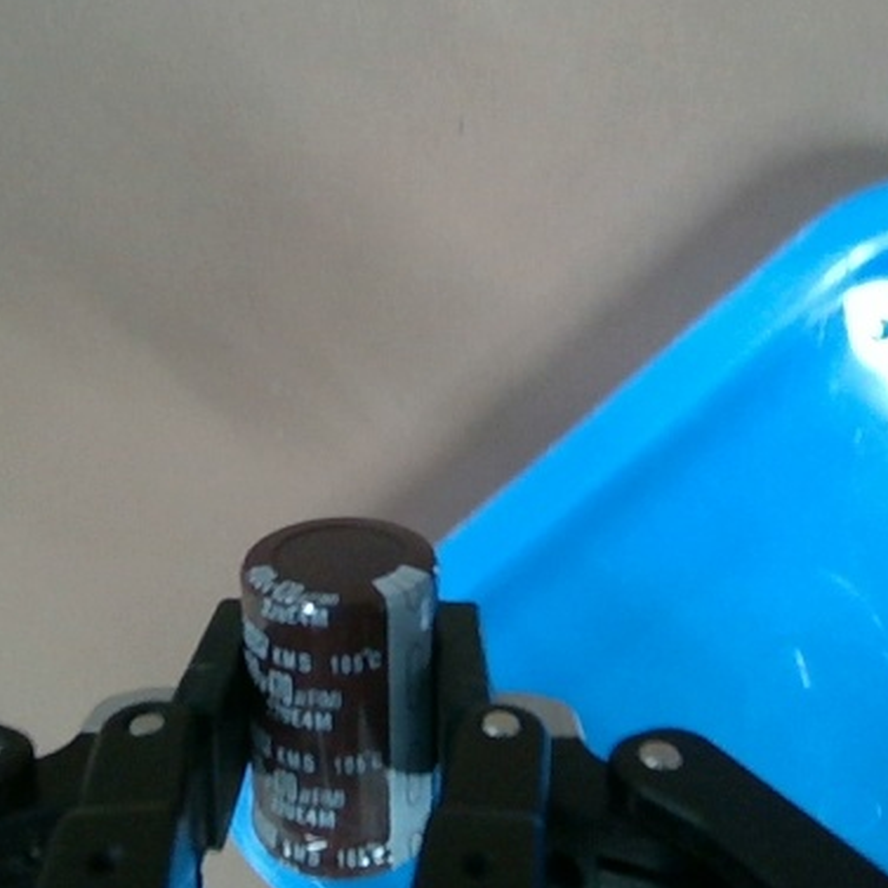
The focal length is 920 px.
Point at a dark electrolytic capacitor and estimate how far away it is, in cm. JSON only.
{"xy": [340, 590], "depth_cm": 12.9}
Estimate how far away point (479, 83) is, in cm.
23.4
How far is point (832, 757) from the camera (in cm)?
24.7
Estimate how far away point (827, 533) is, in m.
0.236
